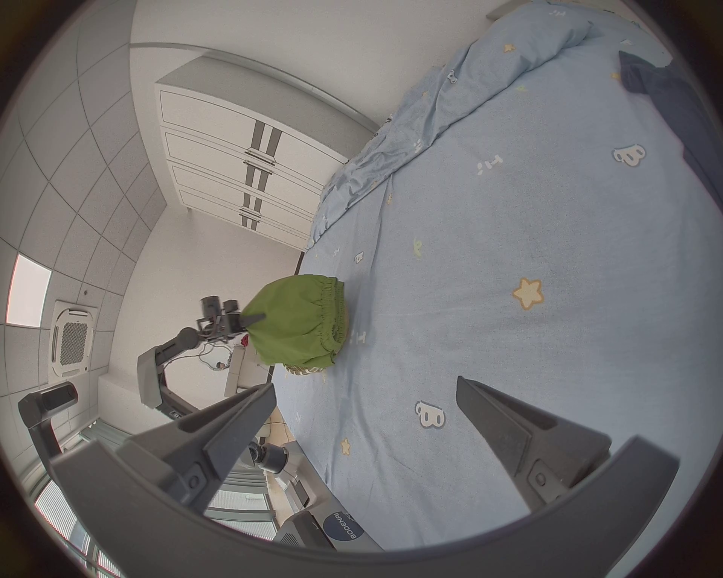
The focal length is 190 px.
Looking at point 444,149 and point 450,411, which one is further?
point 444,149

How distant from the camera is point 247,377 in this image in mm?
2807

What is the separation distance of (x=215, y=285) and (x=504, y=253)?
375.8cm

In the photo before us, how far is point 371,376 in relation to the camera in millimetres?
362

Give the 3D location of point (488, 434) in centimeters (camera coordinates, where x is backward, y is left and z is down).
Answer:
(-5.7, -5.1, 5.8)

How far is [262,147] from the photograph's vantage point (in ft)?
3.546

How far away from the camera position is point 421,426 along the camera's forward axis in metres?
0.234

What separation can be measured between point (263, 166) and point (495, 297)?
5.498 feet

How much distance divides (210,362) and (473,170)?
12.610 ft

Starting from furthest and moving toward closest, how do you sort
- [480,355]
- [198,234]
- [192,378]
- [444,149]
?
[198,234]
[192,378]
[444,149]
[480,355]

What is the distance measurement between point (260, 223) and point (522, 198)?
93.09 inches

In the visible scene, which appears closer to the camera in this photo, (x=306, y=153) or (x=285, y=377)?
(x=285, y=377)

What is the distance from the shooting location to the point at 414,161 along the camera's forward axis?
19.27 inches

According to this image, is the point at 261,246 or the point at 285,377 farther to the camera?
the point at 261,246

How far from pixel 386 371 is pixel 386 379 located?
1.3 centimetres

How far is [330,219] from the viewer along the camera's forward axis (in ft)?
3.095

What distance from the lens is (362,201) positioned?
0.719 meters

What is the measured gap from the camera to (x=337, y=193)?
0.834 meters

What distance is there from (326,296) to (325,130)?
1.252 meters

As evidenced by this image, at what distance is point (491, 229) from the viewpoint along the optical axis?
242mm

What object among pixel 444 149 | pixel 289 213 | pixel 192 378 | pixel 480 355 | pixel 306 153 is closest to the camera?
pixel 480 355

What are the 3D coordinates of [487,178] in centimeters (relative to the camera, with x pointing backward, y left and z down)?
(-26.6, -21.4, -18.8)

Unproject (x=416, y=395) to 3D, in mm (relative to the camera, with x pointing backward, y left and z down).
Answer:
(-263, -83, 158)
